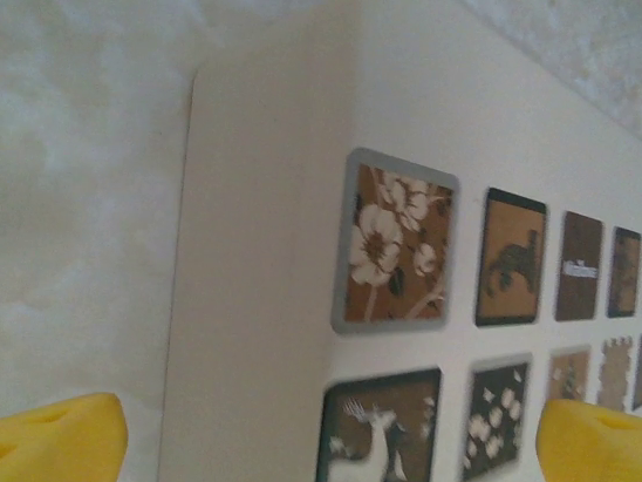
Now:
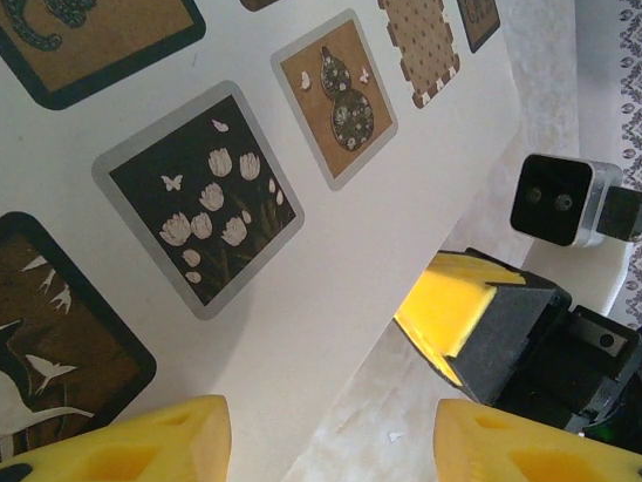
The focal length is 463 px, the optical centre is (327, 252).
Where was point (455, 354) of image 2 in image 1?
out of view
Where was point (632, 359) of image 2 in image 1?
out of view
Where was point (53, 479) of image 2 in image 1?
on the gripper
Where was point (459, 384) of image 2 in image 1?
out of view
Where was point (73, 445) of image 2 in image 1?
on the gripper
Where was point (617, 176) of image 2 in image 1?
out of view
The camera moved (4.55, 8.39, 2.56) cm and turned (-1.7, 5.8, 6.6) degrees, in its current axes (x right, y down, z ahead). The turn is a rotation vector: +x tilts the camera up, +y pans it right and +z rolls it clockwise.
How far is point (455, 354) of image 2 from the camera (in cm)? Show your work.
In image 1: out of view, so can't triangulate
Depth by eye ≈ 18.0 cm
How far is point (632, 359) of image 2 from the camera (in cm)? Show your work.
In image 1: out of view, so can't triangulate
Depth by eye ≈ 19.0 cm
